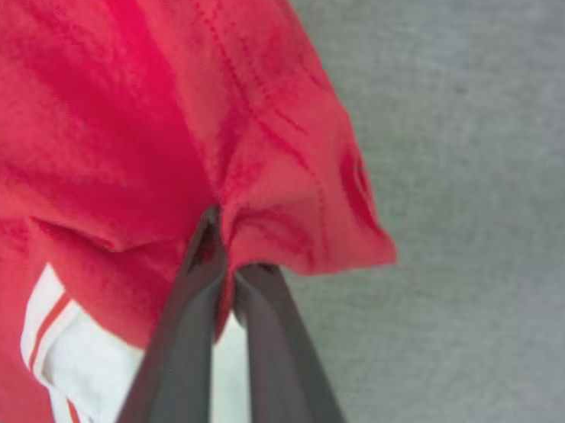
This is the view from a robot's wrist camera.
Tell me how far it is between the surface at column 503, row 142 and the surface at column 518, row 331. I need it in inches. Write numbers in words.
Three inches
Tell me how far it is between the surface at column 479, row 420 and the surface at column 150, row 27. I need it in inches. Write numbers in words.
Eight inches
Tell me how far it is between the surface at column 429, row 128 and the surface at column 387, row 199. I need it in inches. Write numbers in words.
One inch
Work out how far the surface at column 518, row 331 is from the camera's viewpoint. I need it in inches. Write numbers in words.
Six inches
Please report the distance between the lens and the surface at column 150, row 27. I need it in inches. Write numbers in words.
Four inches
Say whether the surface at column 503, row 142 is located less than 10 inches from the camera that shot this. (Y/N)
Y
